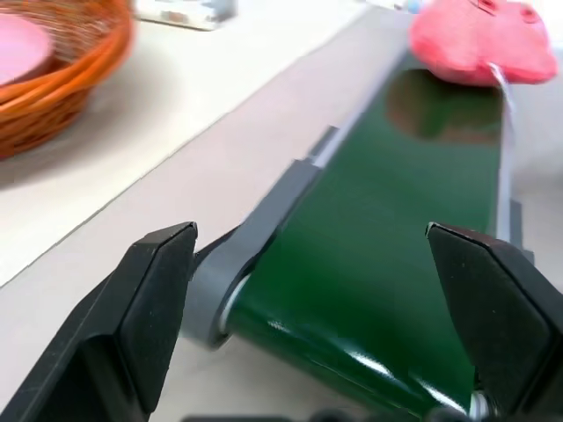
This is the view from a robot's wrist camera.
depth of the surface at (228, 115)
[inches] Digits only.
11.9
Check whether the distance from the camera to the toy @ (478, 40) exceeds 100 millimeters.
Yes.
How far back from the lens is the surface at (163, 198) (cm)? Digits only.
22.7
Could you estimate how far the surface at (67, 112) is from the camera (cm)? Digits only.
24.0
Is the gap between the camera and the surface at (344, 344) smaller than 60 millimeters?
No.
